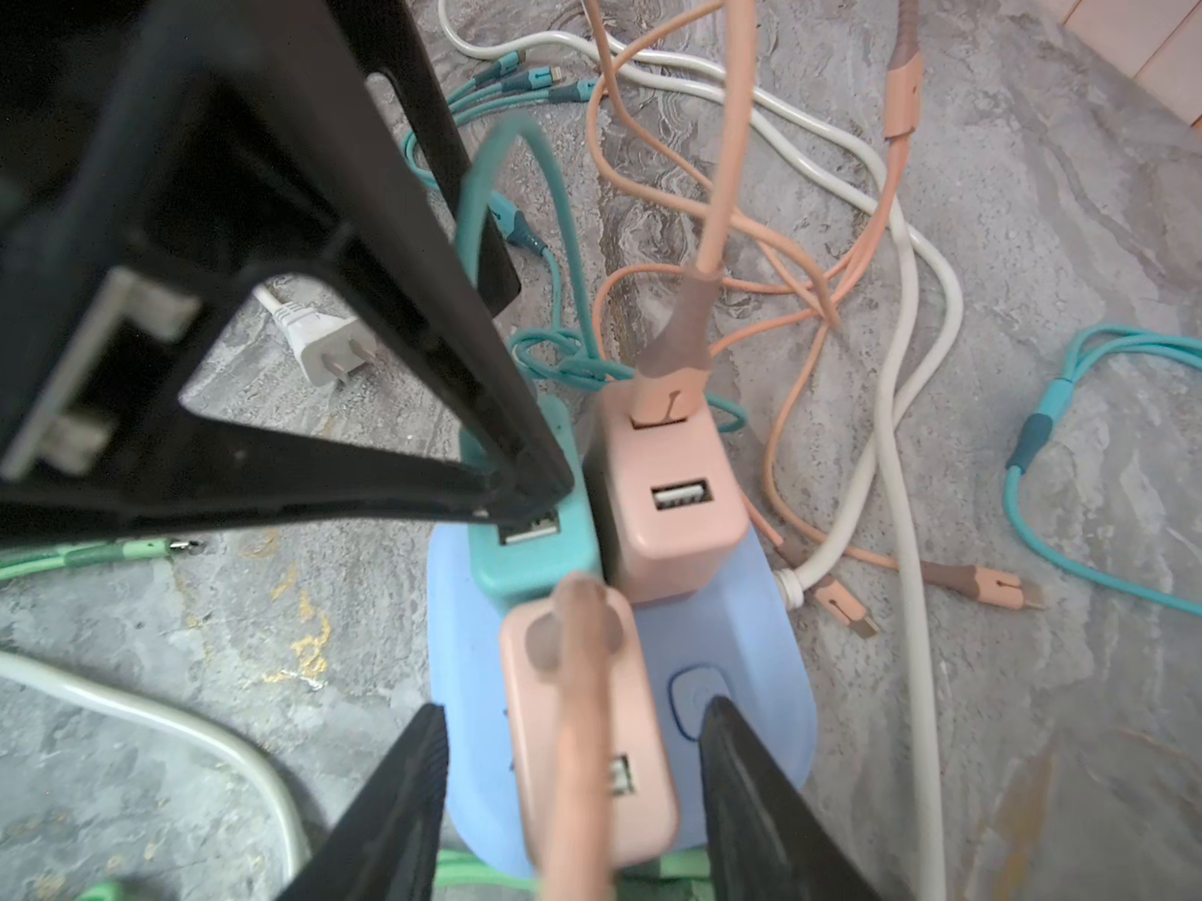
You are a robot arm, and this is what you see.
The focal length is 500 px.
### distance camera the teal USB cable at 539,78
From the lens, the teal USB cable at 539,78 is about 30.7 cm away.

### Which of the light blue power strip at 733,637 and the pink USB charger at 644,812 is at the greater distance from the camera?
As for the light blue power strip at 733,637 and the pink USB charger at 644,812, the farther away is the light blue power strip.

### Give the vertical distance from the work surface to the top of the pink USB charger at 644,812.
The top of the pink USB charger at 644,812 is 7.8 cm above the work surface.

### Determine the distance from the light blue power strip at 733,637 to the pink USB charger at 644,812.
In the real scene, the light blue power strip at 733,637 and the pink USB charger at 644,812 are separated by 6.4 cm, point to point.

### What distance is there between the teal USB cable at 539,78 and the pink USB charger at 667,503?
The teal USB cable at 539,78 and the pink USB charger at 667,503 sit about 30.1 cm from each other.

